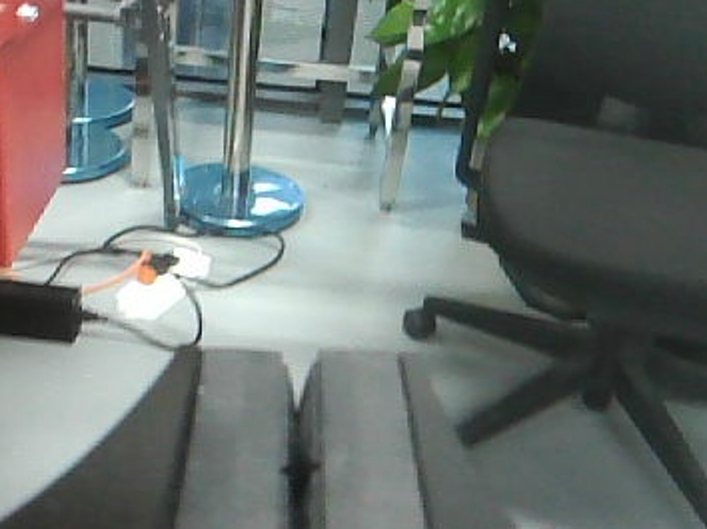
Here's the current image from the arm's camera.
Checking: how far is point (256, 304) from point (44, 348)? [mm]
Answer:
~393 mm
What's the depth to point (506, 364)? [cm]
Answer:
~172.3 cm
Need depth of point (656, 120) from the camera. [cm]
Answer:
~153.4 cm
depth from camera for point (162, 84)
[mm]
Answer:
~1579 mm
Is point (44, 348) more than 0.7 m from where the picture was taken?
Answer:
yes
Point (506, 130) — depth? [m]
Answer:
~1.454 m
